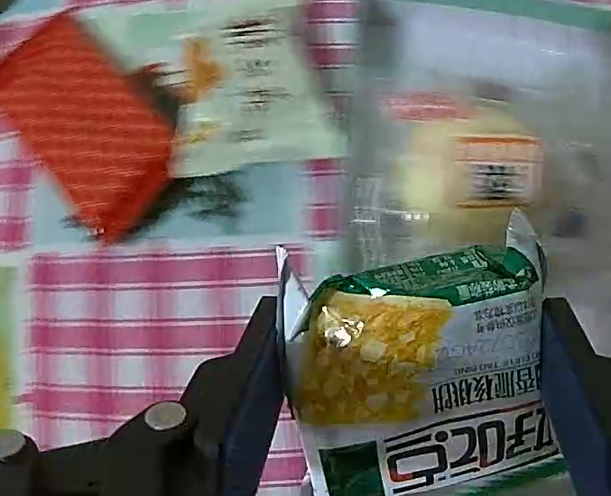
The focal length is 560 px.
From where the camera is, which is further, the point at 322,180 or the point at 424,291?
the point at 322,180

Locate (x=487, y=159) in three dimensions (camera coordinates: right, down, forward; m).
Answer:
(0.060, -0.029, 0.176)

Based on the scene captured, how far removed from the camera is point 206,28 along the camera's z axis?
22.4 centimetres

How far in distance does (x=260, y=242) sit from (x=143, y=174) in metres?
0.055

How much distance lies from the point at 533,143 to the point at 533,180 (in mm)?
13

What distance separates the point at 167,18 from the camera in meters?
0.248

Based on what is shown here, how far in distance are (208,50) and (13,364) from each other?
0.156 meters

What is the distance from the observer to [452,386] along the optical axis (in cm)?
10.6

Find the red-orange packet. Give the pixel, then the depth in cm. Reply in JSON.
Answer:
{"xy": [78, 118], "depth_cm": 22.5}

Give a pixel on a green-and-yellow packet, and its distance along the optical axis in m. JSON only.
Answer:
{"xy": [421, 380], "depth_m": 0.106}

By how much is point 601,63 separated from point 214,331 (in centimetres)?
22.4

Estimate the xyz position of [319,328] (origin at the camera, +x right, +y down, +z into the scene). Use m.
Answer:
(0.003, 0.016, 0.106)

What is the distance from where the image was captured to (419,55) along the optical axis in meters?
0.240

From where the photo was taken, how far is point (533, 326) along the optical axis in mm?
105

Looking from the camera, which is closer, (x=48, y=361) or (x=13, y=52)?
(x=48, y=361)

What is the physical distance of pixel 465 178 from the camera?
0.179 metres

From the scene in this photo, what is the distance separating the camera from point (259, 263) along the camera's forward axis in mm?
219

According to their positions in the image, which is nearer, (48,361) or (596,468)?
(596,468)

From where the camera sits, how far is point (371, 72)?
23.2 cm
